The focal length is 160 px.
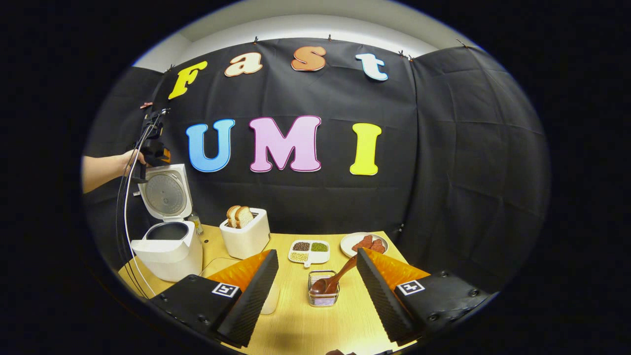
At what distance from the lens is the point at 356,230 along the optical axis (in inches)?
34.24

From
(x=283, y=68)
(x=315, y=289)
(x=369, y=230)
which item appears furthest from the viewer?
(x=369, y=230)

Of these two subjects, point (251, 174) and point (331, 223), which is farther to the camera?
point (331, 223)

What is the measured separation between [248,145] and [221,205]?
404 millimetres

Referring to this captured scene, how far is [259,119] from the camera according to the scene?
0.694 metres

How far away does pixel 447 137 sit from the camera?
0.632 m

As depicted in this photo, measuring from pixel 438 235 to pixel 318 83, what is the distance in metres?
1.173

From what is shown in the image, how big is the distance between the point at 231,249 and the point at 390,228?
893 millimetres

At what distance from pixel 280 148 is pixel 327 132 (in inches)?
9.64

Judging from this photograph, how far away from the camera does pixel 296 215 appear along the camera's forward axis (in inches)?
31.93

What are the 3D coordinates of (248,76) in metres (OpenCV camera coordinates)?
(-0.375, -0.656, 0.631)

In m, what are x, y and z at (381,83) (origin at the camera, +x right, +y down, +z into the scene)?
(0.392, -0.668, 0.723)

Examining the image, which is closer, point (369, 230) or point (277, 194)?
point (277, 194)

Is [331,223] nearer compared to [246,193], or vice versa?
[246,193]

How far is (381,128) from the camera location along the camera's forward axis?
77.5cm

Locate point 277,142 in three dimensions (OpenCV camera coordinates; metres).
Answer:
(-0.185, -0.212, 0.731)

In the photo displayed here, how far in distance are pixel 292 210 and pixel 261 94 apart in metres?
0.706

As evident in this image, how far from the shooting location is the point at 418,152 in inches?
32.50

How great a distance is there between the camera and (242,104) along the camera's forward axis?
0.666m

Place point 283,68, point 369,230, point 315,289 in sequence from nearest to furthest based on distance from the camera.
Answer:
point 315,289, point 283,68, point 369,230

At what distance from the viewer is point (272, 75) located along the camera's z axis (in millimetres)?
649

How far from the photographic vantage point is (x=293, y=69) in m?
0.656

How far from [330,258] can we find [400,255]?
0.281 m
